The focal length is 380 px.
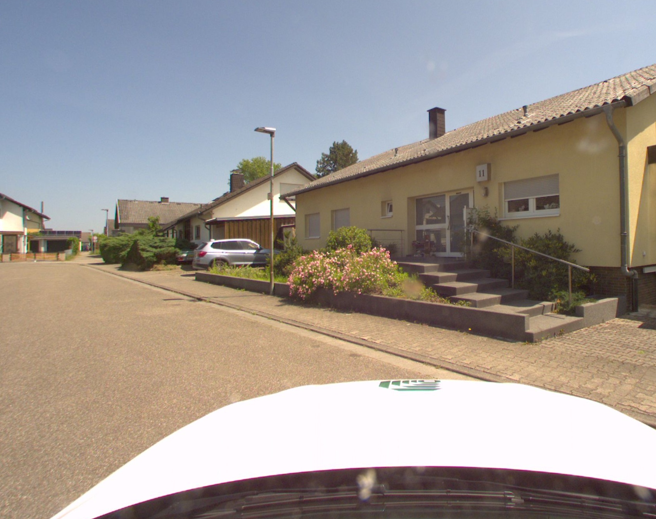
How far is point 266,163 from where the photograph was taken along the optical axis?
3172 inches

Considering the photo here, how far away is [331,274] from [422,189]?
4.87m

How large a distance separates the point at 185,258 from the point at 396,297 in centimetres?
2008

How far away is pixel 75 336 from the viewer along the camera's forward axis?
277 inches

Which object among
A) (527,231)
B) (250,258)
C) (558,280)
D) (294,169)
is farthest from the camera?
(294,169)

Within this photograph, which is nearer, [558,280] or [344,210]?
[558,280]

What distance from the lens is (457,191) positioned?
1107cm

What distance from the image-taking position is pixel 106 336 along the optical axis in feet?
23.0

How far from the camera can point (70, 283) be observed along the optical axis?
17702 mm

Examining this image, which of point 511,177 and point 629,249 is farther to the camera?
point 511,177

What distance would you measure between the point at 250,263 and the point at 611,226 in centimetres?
1377

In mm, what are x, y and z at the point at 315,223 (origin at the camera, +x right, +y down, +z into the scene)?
(-457, -1783, 19335)

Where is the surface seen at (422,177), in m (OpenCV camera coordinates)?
(3.12, -2.66, 11.92)

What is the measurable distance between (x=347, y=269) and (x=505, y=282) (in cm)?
356

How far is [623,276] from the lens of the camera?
6.77m

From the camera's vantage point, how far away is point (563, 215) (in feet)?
25.3

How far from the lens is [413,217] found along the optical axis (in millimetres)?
12784

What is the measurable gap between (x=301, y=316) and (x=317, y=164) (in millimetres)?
54335

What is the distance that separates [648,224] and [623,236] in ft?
4.22

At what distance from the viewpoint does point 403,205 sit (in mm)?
12893

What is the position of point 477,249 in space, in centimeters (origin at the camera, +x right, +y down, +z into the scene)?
(398, -24, 945)

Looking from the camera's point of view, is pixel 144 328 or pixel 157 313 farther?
pixel 157 313

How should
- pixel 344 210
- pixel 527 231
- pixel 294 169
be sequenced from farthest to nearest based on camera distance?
1. pixel 294 169
2. pixel 344 210
3. pixel 527 231
